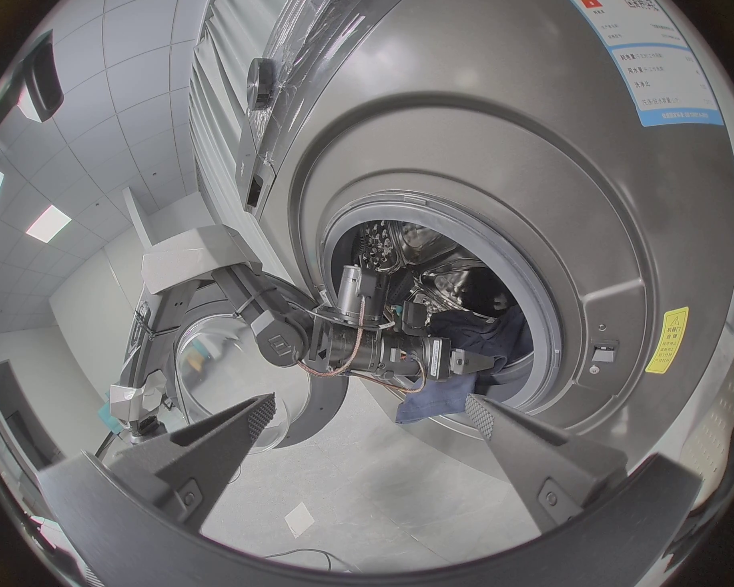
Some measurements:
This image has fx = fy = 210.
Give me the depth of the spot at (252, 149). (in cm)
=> about 22.7 cm
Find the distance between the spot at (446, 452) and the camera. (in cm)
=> about 44.4 cm
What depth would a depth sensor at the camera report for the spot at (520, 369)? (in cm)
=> about 22.4 cm
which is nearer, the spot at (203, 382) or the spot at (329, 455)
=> the spot at (203, 382)
